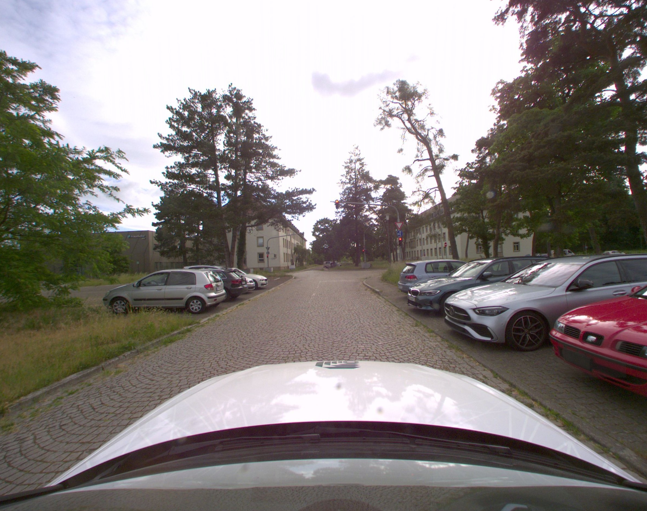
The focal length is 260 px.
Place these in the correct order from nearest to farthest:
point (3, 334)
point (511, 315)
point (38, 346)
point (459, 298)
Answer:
point (511, 315) < point (459, 298) < point (38, 346) < point (3, 334)

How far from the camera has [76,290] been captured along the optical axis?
9.61 meters

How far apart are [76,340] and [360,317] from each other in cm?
633

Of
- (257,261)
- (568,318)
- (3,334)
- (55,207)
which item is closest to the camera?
(568,318)

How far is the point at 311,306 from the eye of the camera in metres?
9.24

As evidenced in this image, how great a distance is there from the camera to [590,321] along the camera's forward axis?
9.49 feet

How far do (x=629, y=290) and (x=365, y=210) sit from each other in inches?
1776

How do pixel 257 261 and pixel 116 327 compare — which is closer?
pixel 116 327

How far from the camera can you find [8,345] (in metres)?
5.89

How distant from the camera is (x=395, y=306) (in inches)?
357

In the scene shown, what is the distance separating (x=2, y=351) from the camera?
5.45 m

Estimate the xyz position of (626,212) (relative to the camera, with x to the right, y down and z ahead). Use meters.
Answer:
(11.67, -1.62, 9.75)

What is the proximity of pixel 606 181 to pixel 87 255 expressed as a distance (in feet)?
58.4

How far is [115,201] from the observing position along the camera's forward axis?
10.9 metres

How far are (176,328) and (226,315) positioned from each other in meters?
2.26

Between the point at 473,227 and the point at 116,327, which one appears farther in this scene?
the point at 473,227

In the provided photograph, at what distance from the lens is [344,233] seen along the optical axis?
2131 inches

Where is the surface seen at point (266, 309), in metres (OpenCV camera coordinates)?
(-2.01, 1.88, 9.35)

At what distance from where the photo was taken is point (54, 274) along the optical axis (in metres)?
9.65

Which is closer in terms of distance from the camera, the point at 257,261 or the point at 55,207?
the point at 55,207

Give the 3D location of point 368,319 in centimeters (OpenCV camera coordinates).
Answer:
(121, 169, 697)

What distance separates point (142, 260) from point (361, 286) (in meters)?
59.5

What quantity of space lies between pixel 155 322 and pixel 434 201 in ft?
86.1
